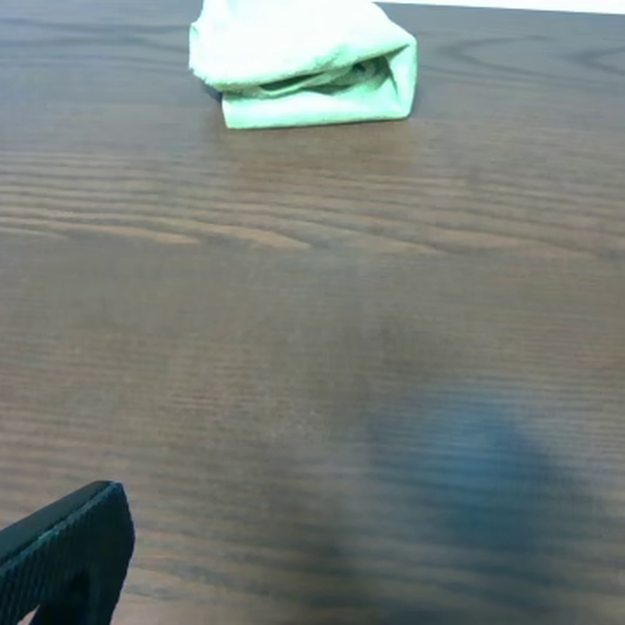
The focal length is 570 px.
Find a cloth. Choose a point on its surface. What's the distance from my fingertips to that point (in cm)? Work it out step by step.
Where the fingertips would meet: pixel (378, 513), depth ≈ 9.5 cm
Cloth: pixel (308, 61), depth ≈ 36.0 cm
Forward = object depth - fingertip depth = 36.0 - 9.5 = 26.5 cm
Right of the fingertips ≈ -4.8 cm
Down from the fingertips ≈ -19.5 cm
Distance = √(forward² + right² + down²) = √(26.5² + (-4.8)² + (-19.5)²) = 33.2 cm
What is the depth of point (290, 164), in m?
0.363
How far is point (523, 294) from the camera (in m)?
0.294
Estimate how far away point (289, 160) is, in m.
0.366
